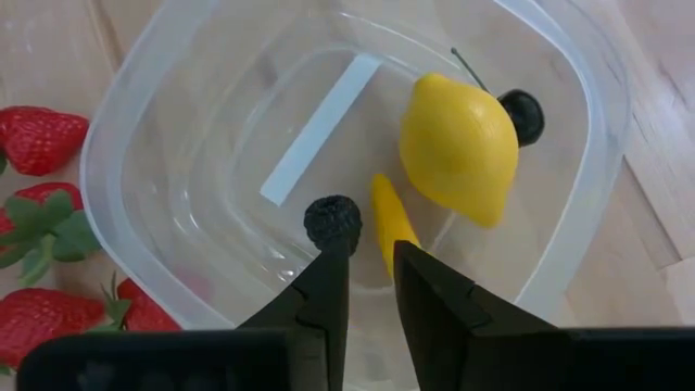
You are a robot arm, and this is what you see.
Compute the displacement from the fingertips to the yellow lemon in the end-effector frame.
(1) left by 2.9 centimeters, then down by 2.7 centimeters, then forward by 2.9 centimeters
(2) right by 2.9 centimeters, then up by 2.7 centimeters, then forward by 2.9 centimeters
(3) right by 2.9 centimeters, then down by 2.7 centimeters, then forward by 2.9 centimeters
(4) left by 2.9 centimeters, then up by 2.7 centimeters, then forward by 2.9 centimeters
2
